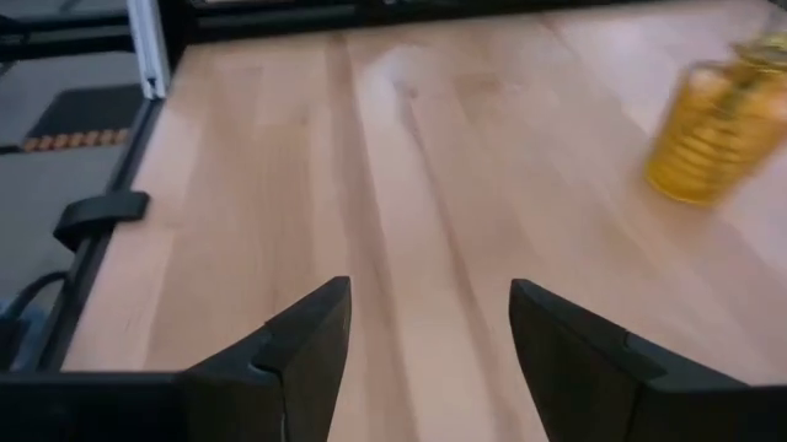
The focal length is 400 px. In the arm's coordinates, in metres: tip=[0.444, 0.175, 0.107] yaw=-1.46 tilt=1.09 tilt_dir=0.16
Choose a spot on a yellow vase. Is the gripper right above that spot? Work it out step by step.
Yellow vase: at (726, 123)
Spot straight below the gripper: (437, 415)
Gap right in the image ≈ 0.181 m
Gap up in the image ≈ 0.142 m
Image right, in the arm's axes = (cos(yaw), sin(yaw)) = (cos(-1.46), sin(-1.46)) = (0.111, -0.994)
Image up, in the arm's axes = (-sin(yaw), cos(yaw)) = (0.994, 0.111)
Move = gap right × image right + gap up × image up = 0.181 × (0.111, -0.994) + 0.142 × (0.994, 0.111) = (0.161, -0.164) m
New position = tip + move = (0.444, 0.175) + (0.161, -0.164) = (0.605, 0.011) m
Length of the move = √(0.161² + (-0.164)²) = 0.230 m
Lined up (within 0.02 m)? 0.230 ≥ 0.02, so no
